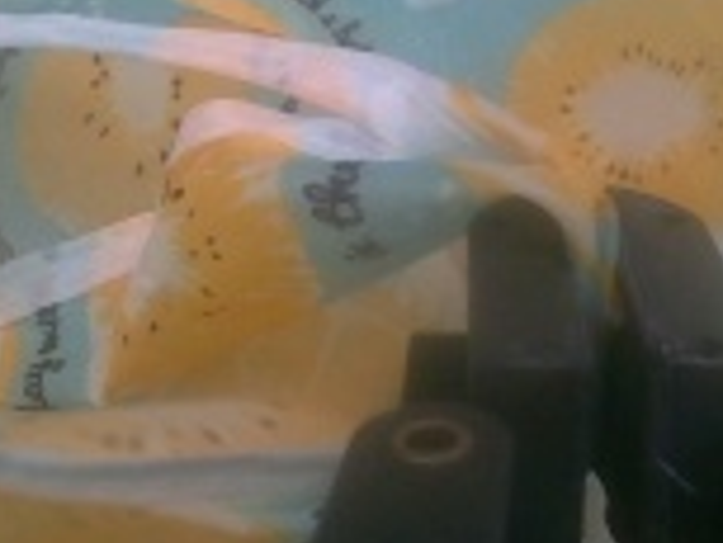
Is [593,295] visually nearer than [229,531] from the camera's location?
Yes

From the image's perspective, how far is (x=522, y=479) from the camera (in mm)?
79

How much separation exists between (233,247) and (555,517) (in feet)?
0.230

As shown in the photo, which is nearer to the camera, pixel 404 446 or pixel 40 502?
pixel 404 446

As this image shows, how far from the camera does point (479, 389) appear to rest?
0.080 m

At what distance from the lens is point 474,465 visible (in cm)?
7.0

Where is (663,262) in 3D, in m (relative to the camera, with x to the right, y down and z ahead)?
(0.027, -0.001, 0.090)

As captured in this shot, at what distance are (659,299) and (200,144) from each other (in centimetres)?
8.6

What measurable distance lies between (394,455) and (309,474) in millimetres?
58

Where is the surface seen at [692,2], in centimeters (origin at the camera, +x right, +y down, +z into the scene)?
(5.4, -4.4, 15.9)

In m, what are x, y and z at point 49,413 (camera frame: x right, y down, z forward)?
(-0.041, 0.019, 0.145)

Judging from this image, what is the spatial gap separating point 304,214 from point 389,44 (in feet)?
0.180

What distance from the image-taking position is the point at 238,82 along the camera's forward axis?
0.537ft

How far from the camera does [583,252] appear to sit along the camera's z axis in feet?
0.317

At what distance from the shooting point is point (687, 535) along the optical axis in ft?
0.249

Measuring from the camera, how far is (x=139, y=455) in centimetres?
13.7

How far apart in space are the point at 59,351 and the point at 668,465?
98mm

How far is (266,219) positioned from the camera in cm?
13.5

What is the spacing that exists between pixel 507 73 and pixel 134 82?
6.0cm

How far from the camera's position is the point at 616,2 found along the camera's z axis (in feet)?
0.538

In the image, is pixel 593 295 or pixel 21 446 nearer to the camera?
pixel 593 295
